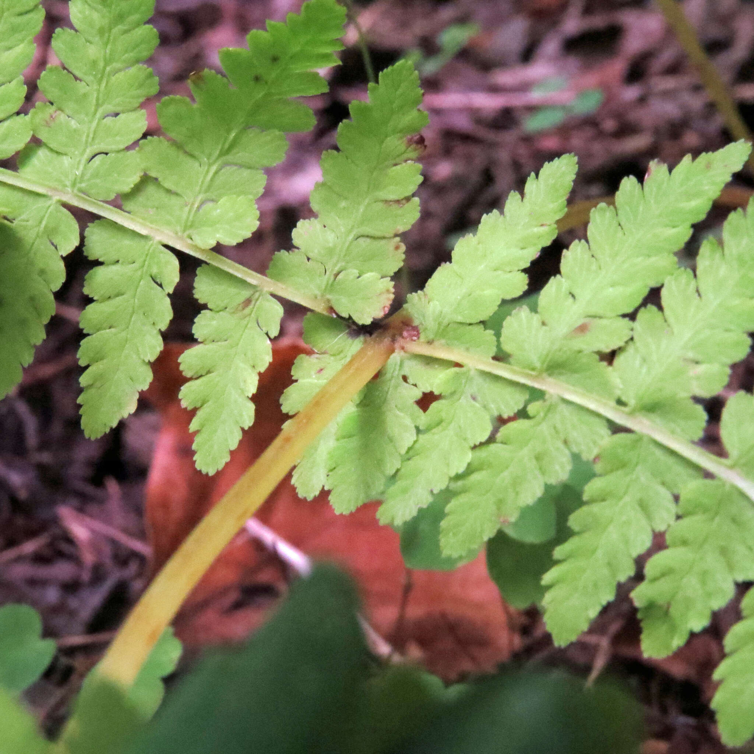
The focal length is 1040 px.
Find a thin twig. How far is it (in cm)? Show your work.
Position in the image: (106, 530)
Edge pixels: (58, 507), (151, 553)
Span in pixels = sqrt((151 - 58)^2 + (553 - 507)^2) = 104 px
Actual span: about 2.1 cm
Depth = focal length * actual span / span in pixels = 1040 * 2.1 / 104 = 21.0 cm
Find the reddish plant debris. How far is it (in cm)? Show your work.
Position in the image: (314, 528)
Edge pixels: (154, 450), (498, 661)
Span in pixels = sqrt((498 - 154)^2 + (661 - 450)^2) = 404 px
Actual span: about 7.6 cm
Depth = focal length * actual span / span in pixels = 1040 * 7.6 / 404 = 19.6 cm
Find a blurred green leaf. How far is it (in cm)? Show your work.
Position in the image: (446, 46)
Edge pixels: (416, 69), (476, 24)
Span in pixels = sqrt((476 - 416)^2 + (69 - 24)^2) = 75 px
Actual span: about 1.9 cm
Depth = focal length * actual span / span in pixels = 1040 * 1.9 / 75 = 26.3 cm
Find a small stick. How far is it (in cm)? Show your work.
Position in the image: (305, 571)
Edge pixels: (248, 520), (397, 660)
Span in pixels = sqrt((397 - 248)^2 + (660 - 520)^2) = 204 px
Actual span: about 3.9 cm
Depth = focal length * actual span / span in pixels = 1040 * 3.9 / 204 = 19.9 cm
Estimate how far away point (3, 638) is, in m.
0.177
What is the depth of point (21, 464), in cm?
20.9
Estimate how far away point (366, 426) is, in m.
0.153
